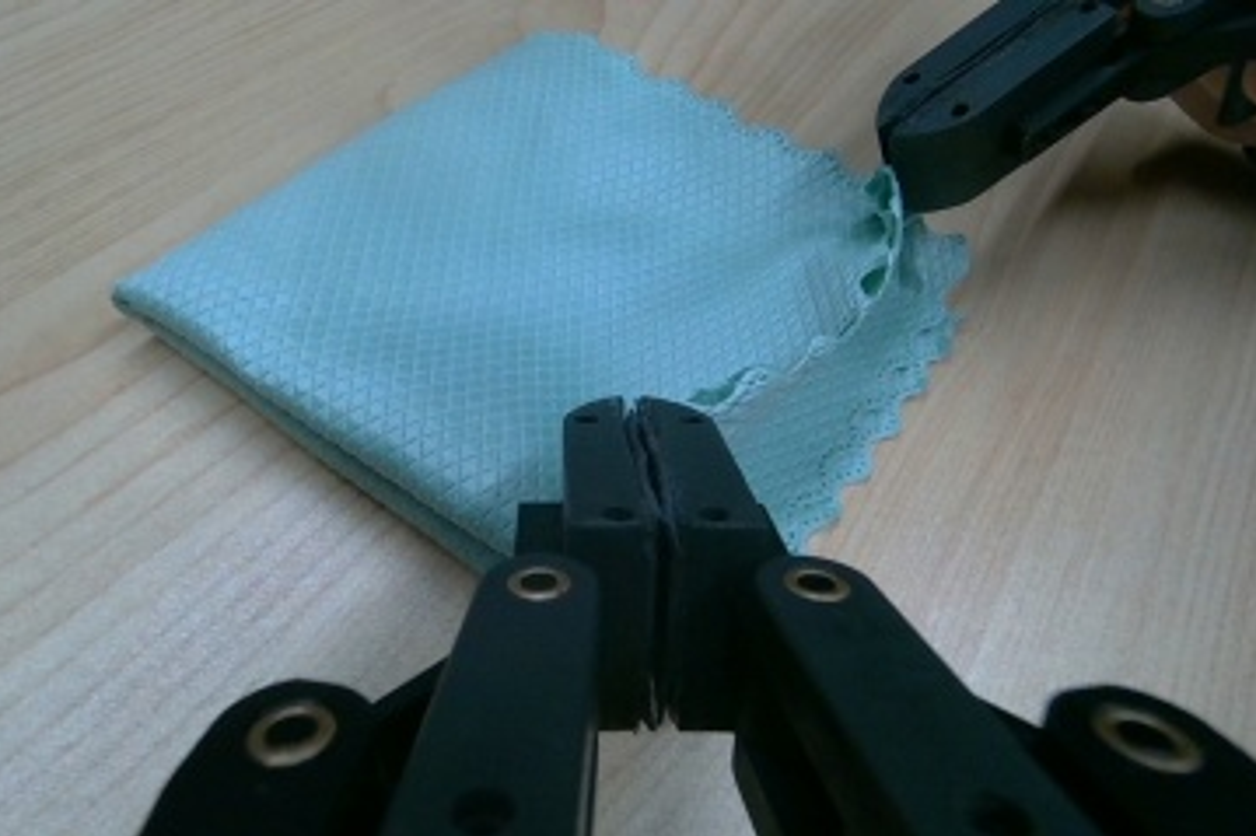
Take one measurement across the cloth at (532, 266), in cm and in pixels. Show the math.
Actual span ≈ 12.2 cm
Endpoints: (354, 140), (840, 483)
Span in the image = √((840 - 354)² + (483 - 140)²) = 595 px
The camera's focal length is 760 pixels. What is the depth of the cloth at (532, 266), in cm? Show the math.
Depth = focal length × actual span / span in the image = 760 × 12.2 / 595 = 15.6 cm
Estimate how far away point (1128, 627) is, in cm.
13.6
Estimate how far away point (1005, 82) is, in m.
0.13
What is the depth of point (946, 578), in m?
0.14
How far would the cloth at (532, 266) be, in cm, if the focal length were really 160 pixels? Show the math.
Depth = focal length × actual span / span in the image = 160 × 12.2 / 595 = 3.3 cm
